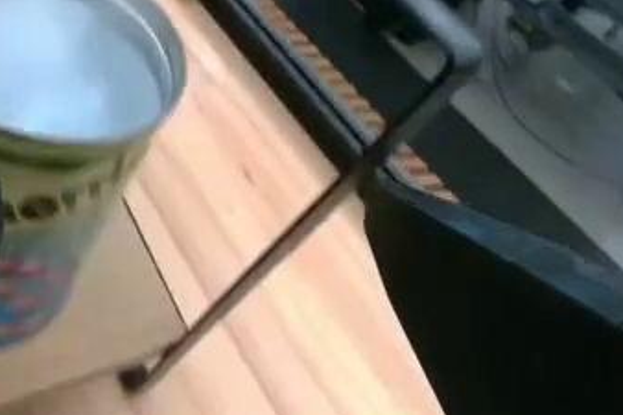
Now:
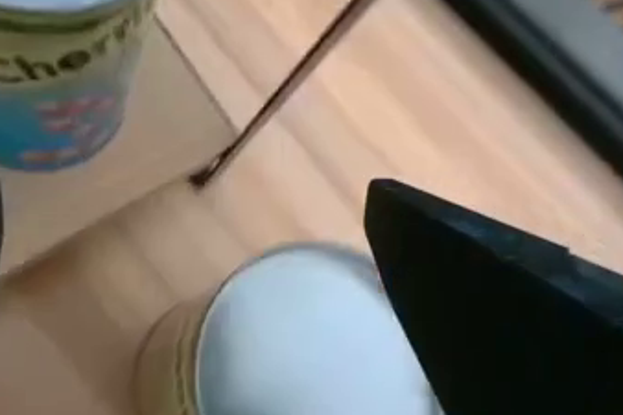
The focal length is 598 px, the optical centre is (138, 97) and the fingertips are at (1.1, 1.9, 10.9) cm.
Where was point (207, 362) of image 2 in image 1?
out of view
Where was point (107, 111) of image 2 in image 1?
[53, 286]
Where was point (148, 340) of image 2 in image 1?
out of view
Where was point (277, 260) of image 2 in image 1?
out of view
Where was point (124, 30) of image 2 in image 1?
[99, 186]
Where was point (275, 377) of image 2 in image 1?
out of view
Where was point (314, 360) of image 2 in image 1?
out of view
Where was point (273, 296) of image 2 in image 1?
out of view
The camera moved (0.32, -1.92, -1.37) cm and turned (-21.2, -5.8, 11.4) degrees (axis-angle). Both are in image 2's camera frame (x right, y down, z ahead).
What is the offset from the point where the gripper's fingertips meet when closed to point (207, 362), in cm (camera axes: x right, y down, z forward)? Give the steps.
Same point in image 1: out of view, so can't triangulate
Estimated depth ≈ 14.7 cm
Right of the camera = (x - centre x) × depth / focal length = (207 - 138) × 14.7 / 598 = 1.7 cm
Down from the camera = (y - centre y) × depth / focal length = (362 - 97) × 14.7 / 598 = 6.5 cm
Offset = (right, down, depth) - fingertips = (1.7, 6.5, 14.7) - (1.1, 1.9, 10.9) = (0.6, 4.6, 3.8) cm
Is that point where the fingertips would close? no
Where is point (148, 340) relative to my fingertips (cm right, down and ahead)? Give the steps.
Same point in image 1: out of view, so can't triangulate
Estimated depth ≈ 23.3 cm
Right of the camera = (x - centre x) × depth / focal length = (148 - 138) × 23.3 / 598 = 0.4 cm
Down from the camera = (y - centre y) × depth / focal length = (340 - 97) × 23.3 / 598 = 9.5 cm
Offset = (right, down, depth) - fingertips = (0.4, 9.5, 23.3) - (1.1, 1.9, 10.9) = (-0.7, 7.6, 12.4) cm
Is that point where the fingertips would close? no
